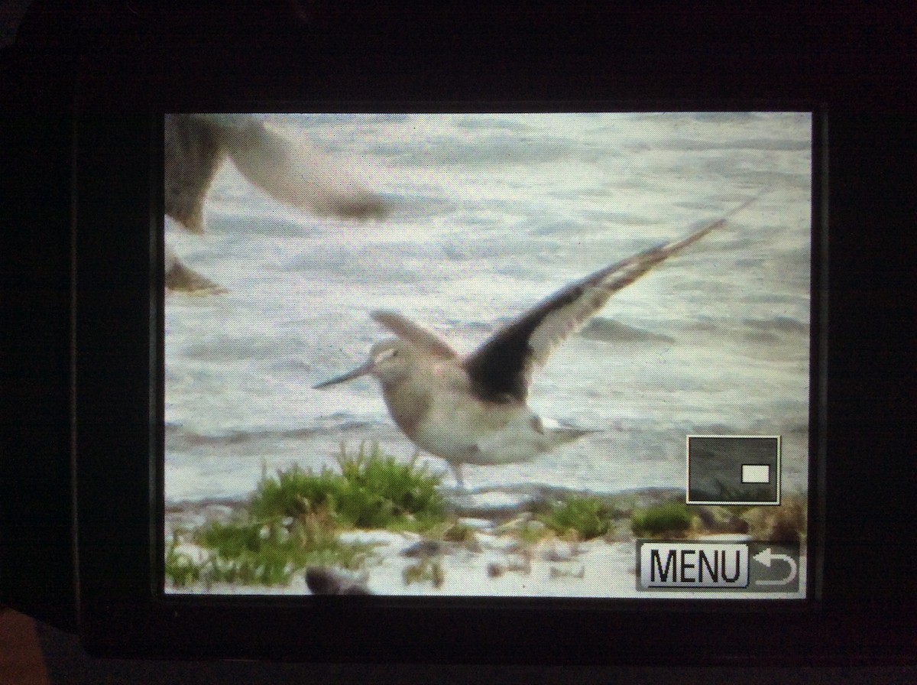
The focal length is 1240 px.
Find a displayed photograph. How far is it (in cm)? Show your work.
Location: (487, 355)
Opposite edges: (166, 355), (808, 350)
Apparent size = √((808 − 166)² + (355 − 350)²) = 642 px
True size ≈ 5.8 cm
Depth = focal length × true size / apparent size = 1240 × 5.8 / 642 = 11.2 cm
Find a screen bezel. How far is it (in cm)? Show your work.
Location: (339, 619)
Opposite edges: (81, 394), (818, 624)
Apparent size = √((818 − 81)² + (624 − 394)²) = 772 px
True size ≈ 7.0 cm
Depth = focal length × true size / apparent size = 1240 × 7.0 / 772 = 11.2 cm
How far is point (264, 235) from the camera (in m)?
0.111
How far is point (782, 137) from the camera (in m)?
0.110
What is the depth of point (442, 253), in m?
0.111
